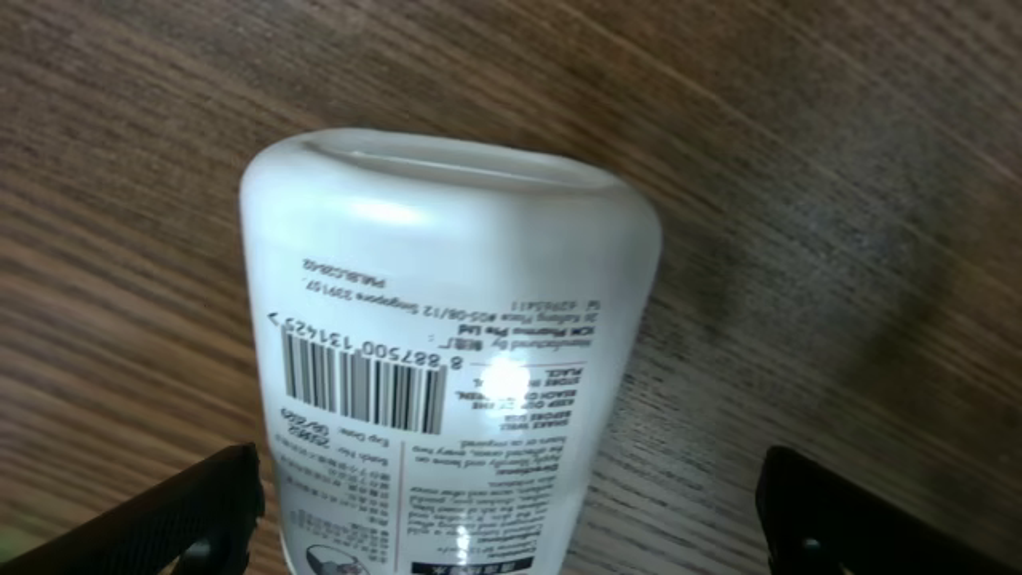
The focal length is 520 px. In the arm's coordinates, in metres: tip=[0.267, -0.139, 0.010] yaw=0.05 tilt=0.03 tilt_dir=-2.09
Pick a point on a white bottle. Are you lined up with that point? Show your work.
White bottle: at (452, 256)
Going straight down, the gripper lands at: (507, 472)
Error right in the image ≈ -0.007 m
Error up in the image ≈ 0.047 m
Image right, in the arm's axes = (cos(yaw), sin(yaw)) = (cos(0.05), sin(0.05)) = (0.999, 0.050)
Image up, in the arm's axes = (-sin(yaw), cos(yaw)) = (-0.050, 0.999)
Move = error right * image right + error up * image up = -0.007 * (0.999, 0.050) + 0.047 * (-0.050, 0.999) = (-0.009, 0.047) m
New position = tip + move = (0.267, -0.139) + (-0.009, 0.047) = (0.258, -0.092) m
Length of the move = sqrt((-0.009)^2 + 0.047^2) = 0.048 m
Lined up (within 0.02 m)? 0.048 >= 0.02, so no
